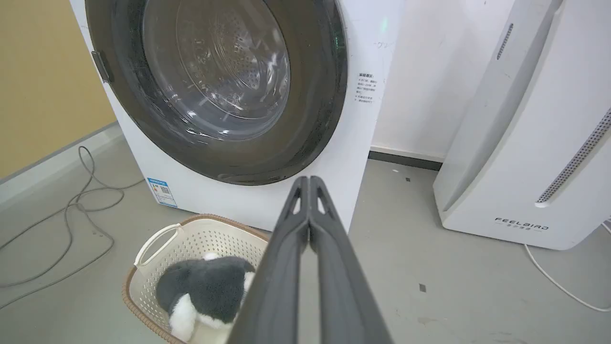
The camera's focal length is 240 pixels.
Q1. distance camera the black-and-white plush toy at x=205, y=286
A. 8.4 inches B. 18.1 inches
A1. B. 18.1 inches

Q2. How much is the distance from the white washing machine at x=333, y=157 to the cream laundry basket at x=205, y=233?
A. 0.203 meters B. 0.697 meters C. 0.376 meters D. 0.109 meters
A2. C. 0.376 meters

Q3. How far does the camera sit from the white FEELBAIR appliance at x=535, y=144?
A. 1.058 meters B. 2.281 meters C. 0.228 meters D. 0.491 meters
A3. D. 0.491 meters

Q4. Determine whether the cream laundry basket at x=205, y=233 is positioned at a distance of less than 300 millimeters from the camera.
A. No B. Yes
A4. A. No

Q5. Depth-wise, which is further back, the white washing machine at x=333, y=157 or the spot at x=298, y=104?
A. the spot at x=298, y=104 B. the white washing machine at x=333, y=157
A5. B. the white washing machine at x=333, y=157

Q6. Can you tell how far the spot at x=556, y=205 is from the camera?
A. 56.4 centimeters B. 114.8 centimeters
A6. A. 56.4 centimeters

